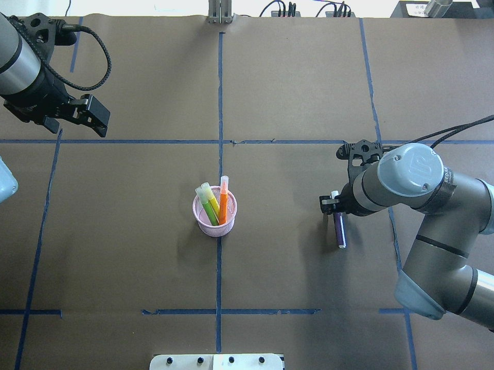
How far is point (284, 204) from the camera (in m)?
0.842
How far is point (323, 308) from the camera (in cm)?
76.1
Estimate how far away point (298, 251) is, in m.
0.801
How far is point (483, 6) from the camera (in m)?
1.161
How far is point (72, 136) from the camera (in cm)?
89.7
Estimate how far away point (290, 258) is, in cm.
79.5
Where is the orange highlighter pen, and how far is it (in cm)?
(223, 190), 74.1 cm
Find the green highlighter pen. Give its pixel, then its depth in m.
(200, 192), 0.736 m
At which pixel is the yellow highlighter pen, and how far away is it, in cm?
(210, 193), 75.0 cm
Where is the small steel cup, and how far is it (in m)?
(434, 8), 1.078 m
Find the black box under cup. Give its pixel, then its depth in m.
(458, 9), 1.106 m
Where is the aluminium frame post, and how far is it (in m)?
(219, 11), 0.992 m
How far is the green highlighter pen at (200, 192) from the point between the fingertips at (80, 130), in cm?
25.5
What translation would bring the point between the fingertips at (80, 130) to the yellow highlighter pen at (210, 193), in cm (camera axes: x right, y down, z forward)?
22.5, 11.6, 11.1
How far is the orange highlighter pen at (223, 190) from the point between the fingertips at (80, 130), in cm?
29.4
